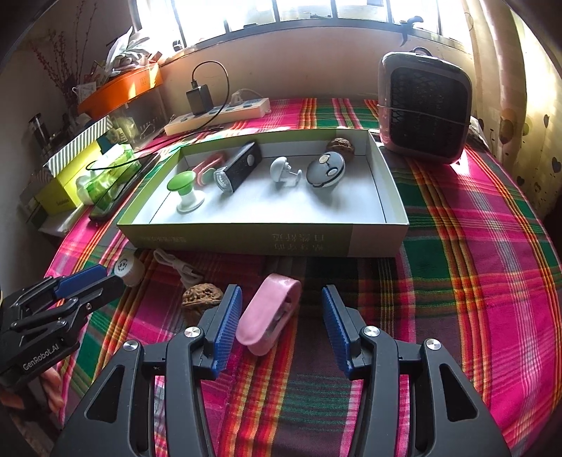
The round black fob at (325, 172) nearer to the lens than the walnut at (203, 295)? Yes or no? No
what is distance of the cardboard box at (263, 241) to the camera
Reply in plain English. 5.7 inches.
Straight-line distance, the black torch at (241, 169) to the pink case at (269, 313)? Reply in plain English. That's roughly 6.4 inches.
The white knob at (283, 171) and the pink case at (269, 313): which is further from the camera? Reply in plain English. I'd go with the white knob.
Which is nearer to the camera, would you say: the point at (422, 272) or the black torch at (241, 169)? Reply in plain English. The point at (422, 272) is closer.
